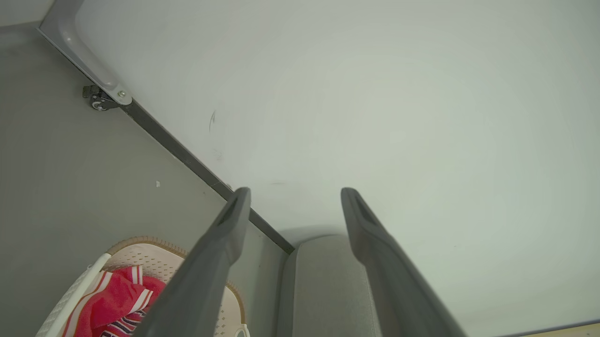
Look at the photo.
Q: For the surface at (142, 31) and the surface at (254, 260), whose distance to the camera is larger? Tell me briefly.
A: The surface at (254, 260) is further away.
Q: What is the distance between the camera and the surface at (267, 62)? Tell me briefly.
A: Estimated at 19.8 in.
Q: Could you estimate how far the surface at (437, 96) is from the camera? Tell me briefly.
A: Close to 20.7 in.
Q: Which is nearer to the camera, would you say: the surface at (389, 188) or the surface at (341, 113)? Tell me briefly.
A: Should be the surface at (341, 113).
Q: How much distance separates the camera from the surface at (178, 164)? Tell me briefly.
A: 26.2 in.
